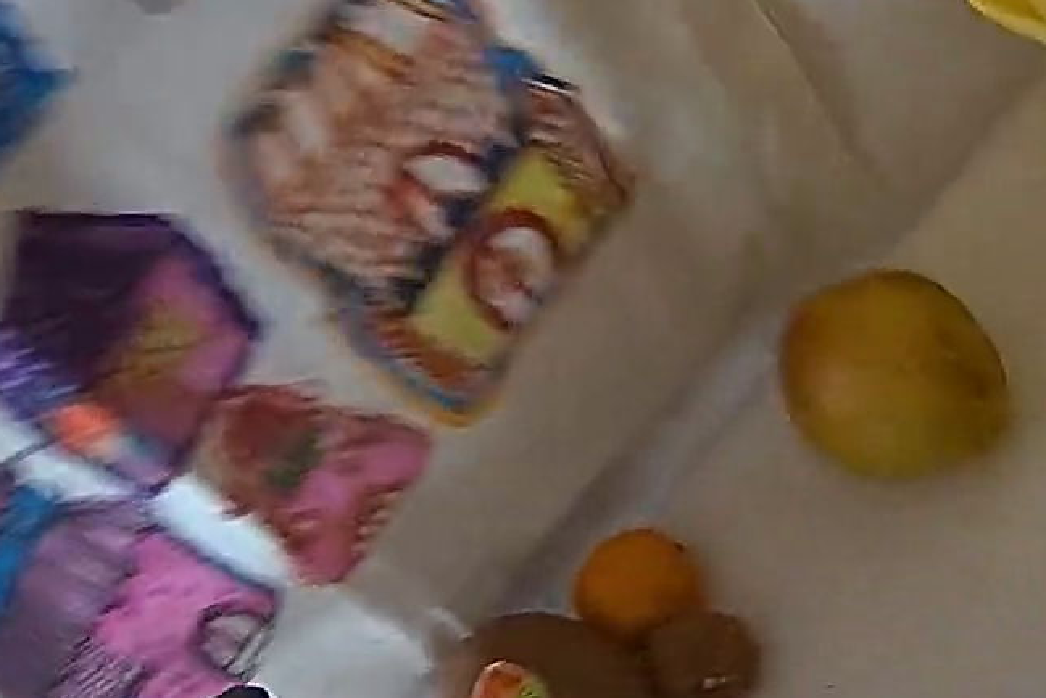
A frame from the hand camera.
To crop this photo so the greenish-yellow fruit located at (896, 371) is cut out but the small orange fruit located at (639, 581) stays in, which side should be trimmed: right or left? Right.
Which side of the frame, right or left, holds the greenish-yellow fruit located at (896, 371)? Right.
